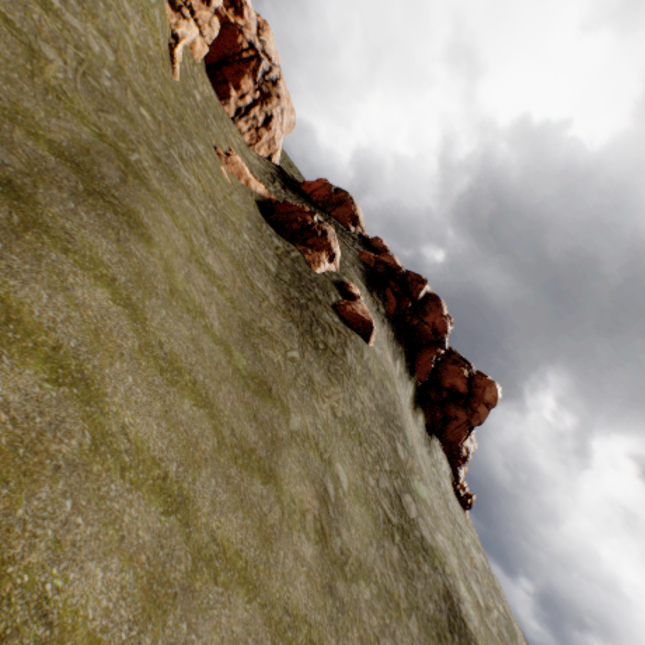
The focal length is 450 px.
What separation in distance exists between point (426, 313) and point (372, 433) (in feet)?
54.6

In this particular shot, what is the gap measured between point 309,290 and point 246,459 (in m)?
14.0

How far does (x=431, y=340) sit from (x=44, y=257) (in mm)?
30898

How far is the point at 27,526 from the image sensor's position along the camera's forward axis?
5242 millimetres

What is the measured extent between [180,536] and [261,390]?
690 cm

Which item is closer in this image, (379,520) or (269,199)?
(379,520)

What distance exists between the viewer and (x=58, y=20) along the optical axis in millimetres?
15478

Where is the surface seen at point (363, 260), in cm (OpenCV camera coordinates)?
(334, -478, 3574)

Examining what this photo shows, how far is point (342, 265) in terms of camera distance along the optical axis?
3149 cm

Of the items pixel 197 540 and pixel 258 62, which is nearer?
pixel 197 540

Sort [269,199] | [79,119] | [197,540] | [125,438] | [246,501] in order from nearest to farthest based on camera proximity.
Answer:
[125,438] < [197,540] < [246,501] < [79,119] < [269,199]

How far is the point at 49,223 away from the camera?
9009mm

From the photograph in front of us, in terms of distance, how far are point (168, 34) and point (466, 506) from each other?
39.7 meters

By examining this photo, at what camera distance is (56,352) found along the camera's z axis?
23.2 feet

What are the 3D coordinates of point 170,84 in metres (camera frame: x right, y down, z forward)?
(-7.84, -12.23, 24.63)

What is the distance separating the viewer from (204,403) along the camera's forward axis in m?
11.1

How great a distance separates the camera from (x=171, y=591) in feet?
23.5

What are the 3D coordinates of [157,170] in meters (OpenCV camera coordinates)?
(-5.71, -5.23, 16.31)

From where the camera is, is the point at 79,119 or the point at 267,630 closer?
the point at 267,630

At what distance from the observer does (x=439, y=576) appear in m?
19.2

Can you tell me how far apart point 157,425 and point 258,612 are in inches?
181

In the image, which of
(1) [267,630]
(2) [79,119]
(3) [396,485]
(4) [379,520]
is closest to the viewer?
(1) [267,630]

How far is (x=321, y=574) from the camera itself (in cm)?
1259
